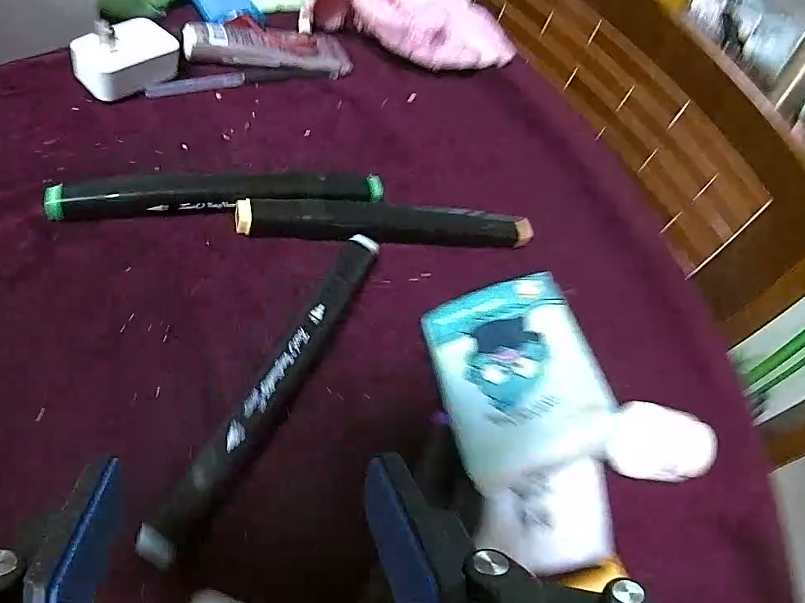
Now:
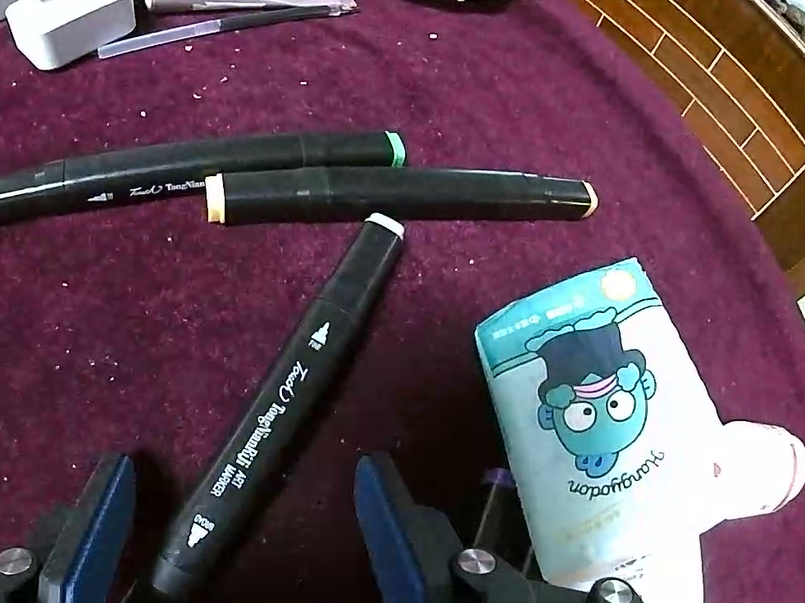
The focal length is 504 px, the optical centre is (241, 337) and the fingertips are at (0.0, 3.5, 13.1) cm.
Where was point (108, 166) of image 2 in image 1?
[164, 185]
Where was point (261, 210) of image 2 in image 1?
[276, 227]
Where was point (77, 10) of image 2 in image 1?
[135, 57]
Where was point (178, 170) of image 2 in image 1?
[217, 193]
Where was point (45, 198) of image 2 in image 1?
[115, 204]
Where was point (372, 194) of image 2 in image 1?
[356, 221]
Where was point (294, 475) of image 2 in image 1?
[293, 410]
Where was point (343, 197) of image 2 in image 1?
[335, 221]
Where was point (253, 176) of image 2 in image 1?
[271, 202]
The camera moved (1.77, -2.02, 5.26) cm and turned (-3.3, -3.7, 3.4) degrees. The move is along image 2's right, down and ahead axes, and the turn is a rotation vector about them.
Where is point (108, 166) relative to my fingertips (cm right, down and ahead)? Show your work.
Match in image 1: (164, 185)
Lens distortion: small
With the camera's turn undone = (164, 185) rotated by (3.3, 3.7, -3.4) degrees = (186, 158)
Disparity in x = 186 - 108 = 78 px
Pixels from centre = 186 - 241 = -55 px
Depth = (focal length * move right - pixels from centre * move ahead) / disparity = (504 * 1.77 - (-55) * 5.26) / 78 = (892.08 - (-289.3)) / 78 = 1181.38 / 78 = 15.1 cm
Right of the camera: about -4.3 cm
Down from the camera: about -5.5 cm
From the fingertips = (right, down, depth) - fingertips = (-4.3, -5.5, 15.1) - (0.0, 3.5, 13.1) = (-4.3, -9.0, 2.0) cm
Between the fingers? no
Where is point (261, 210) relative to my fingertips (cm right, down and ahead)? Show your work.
Match in image 1: (276, 227)
Lens distortion: small
With the camera's turn undone = (276, 227) rotated by (3.3, 3.7, -3.4) degrees = (302, 192)
Disparity in x = 302 - 261 = 41 px
Pixels from centre = 302 - 241 = 61 px
Depth = (focal length * move right - pixels from centre * move ahead) / disparity = (504 * 1.77 - 61 * 5.26) / 41 = (892.08 - 320.86) / 41 = 571.22 / 41 = 13.9 cm
Right of the camera = (x - centre x) * depth / focal length = (261 - 241) * 13.9 / 504 = 0.6 cm
Down from the camera = (y - centre y) * depth / focal length = (210 - 337) * 13.9 / 504 = -3.5 cm
From the fingertips = (right, down, depth) - fingertips = (0.6, -3.5, 13.9) - (0.0, 3.5, 13.1) = (0.6, -7.0, 0.8) cm
Between the fingers? no
